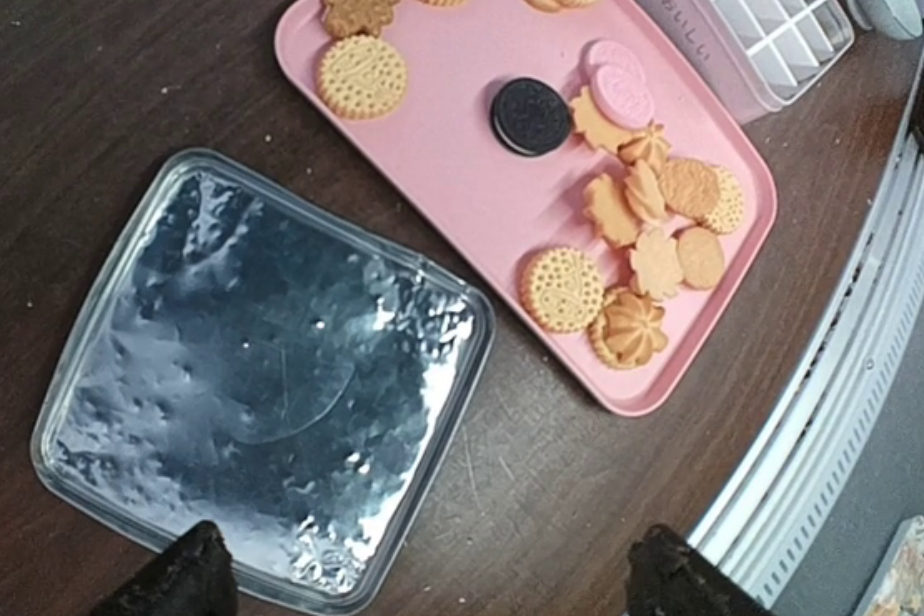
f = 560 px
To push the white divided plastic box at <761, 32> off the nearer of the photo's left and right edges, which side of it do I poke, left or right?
left
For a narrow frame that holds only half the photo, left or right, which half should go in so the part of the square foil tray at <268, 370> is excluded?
right
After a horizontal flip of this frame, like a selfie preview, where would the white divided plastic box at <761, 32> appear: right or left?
left
